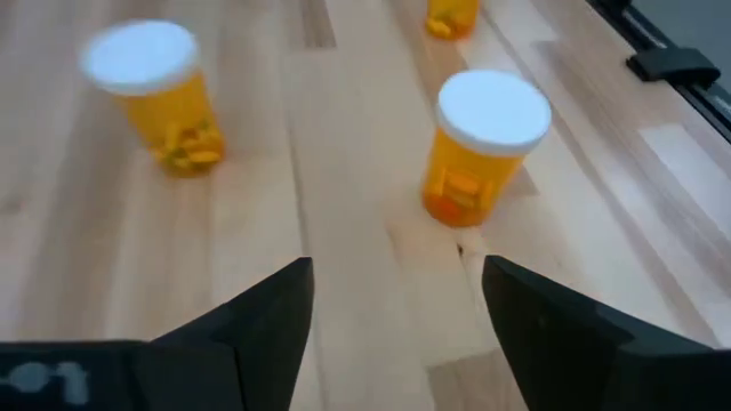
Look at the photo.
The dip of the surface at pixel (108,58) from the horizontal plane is 3 degrees.
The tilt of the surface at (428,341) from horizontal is 0 degrees.
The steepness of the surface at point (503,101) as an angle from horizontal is 1 degree.
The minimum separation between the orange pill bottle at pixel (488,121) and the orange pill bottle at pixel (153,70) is 0.11 meters.
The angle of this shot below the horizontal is 57 degrees.
